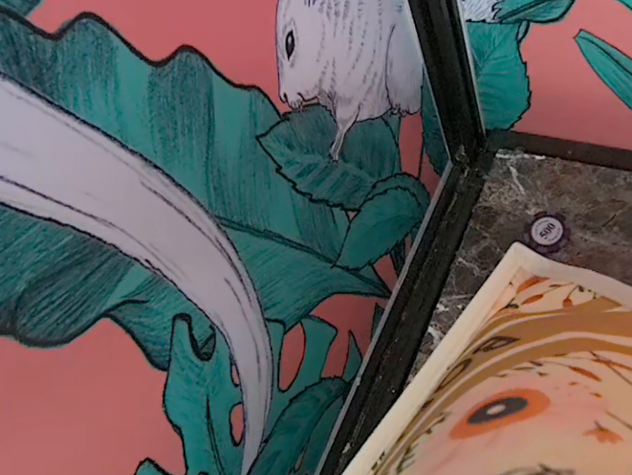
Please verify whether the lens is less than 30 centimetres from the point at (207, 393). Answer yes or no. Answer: No.
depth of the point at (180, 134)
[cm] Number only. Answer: 34.9
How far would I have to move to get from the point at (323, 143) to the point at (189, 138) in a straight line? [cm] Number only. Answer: 13.0
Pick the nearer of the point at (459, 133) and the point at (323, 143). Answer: point at (323, 143)
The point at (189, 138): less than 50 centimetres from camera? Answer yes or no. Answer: Yes.
